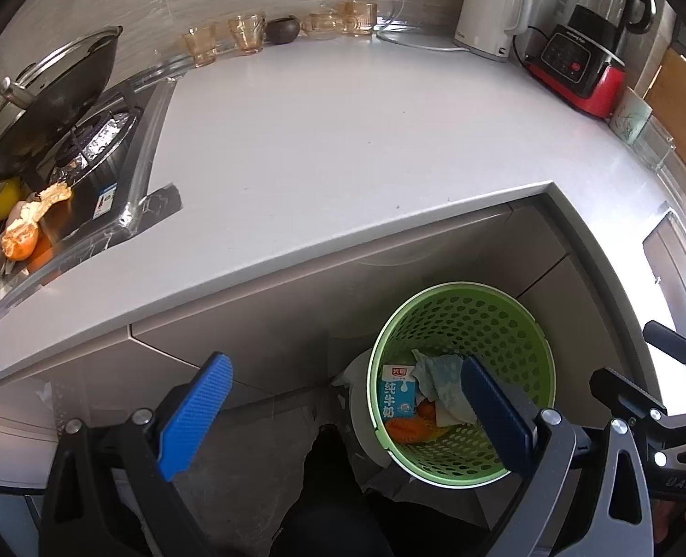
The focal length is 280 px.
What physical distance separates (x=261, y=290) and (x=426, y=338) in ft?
1.224

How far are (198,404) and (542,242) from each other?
0.391m

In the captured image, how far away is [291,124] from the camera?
0.890ft

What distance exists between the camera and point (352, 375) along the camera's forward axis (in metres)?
0.589

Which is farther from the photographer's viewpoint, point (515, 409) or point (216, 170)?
point (216, 170)

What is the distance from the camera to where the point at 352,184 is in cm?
22.6

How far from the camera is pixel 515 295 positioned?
0.387m

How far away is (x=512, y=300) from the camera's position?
1.136 ft

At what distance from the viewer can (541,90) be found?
401mm

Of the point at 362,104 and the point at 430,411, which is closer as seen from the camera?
the point at 362,104

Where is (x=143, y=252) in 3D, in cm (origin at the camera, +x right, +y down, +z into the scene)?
(-16.9, -2.2, 19.7)

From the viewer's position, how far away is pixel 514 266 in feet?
1.204

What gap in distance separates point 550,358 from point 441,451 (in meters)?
0.245

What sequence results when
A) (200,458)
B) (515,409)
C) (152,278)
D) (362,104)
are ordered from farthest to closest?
(200,458), (362,104), (152,278), (515,409)

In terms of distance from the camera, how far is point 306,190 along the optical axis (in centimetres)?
22.2

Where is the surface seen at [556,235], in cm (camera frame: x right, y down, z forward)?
(26.5, -5.4, 27.7)

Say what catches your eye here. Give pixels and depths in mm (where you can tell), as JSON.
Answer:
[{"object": "green perforated wastebasket", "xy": [461, 387]}, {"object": "blue milk carton", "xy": [395, 392], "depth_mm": 478}, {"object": "white countertop", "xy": [351, 133], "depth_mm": 261}]

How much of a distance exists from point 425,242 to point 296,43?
0.522 m
